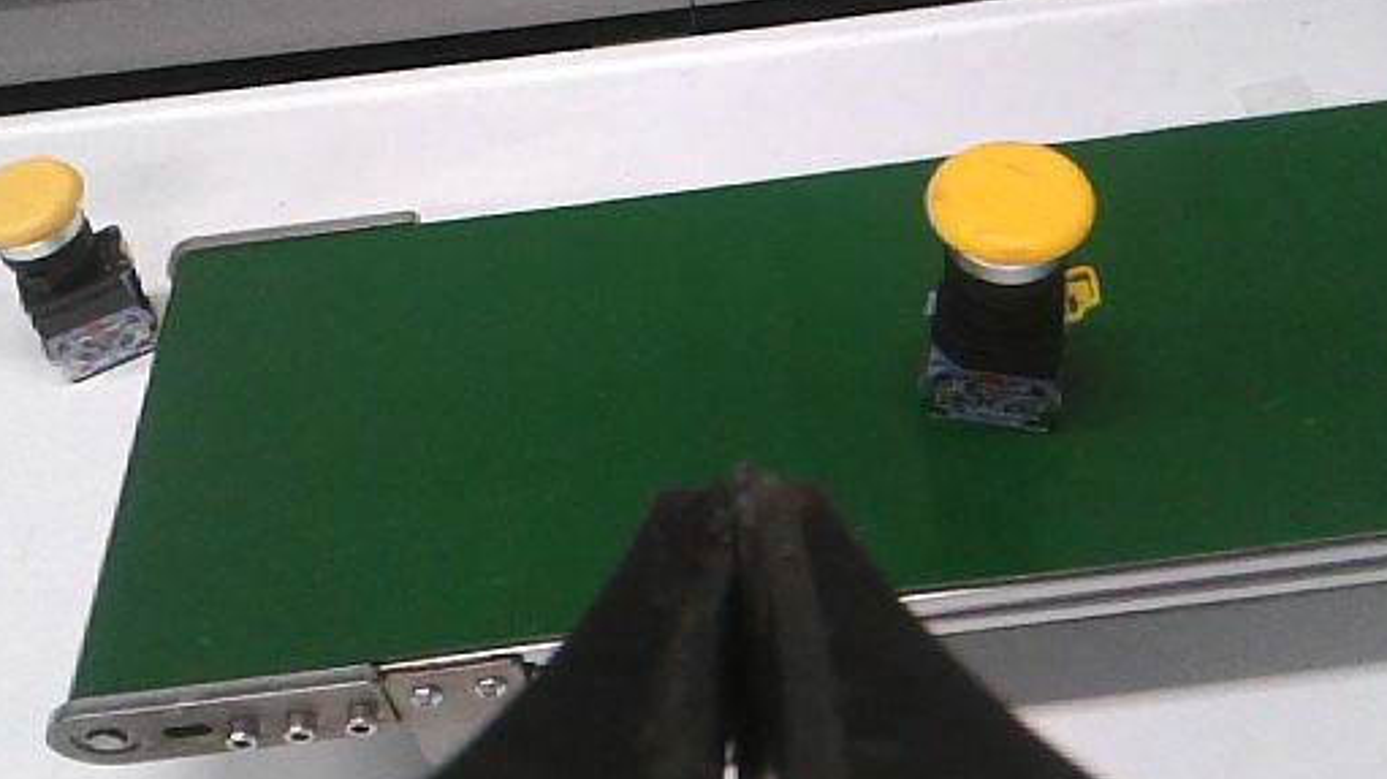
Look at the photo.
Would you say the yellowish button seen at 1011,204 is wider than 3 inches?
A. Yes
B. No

B.

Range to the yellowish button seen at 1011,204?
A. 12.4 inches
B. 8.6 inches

A.

